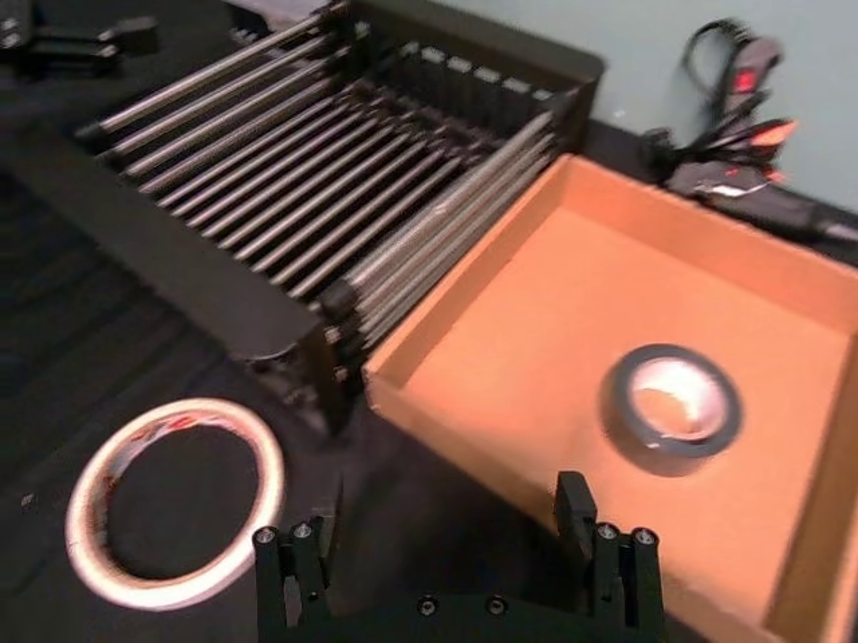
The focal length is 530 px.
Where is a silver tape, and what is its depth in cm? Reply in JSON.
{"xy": [620, 403], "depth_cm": 24.4}
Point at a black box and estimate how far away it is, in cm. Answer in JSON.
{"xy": [203, 268], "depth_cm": 21.3}
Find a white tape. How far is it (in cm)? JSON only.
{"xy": [266, 484], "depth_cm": 23.8}
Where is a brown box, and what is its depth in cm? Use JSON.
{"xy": [536, 336], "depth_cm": 29.9}
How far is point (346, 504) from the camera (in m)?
0.242
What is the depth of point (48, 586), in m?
0.221
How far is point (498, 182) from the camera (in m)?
0.283
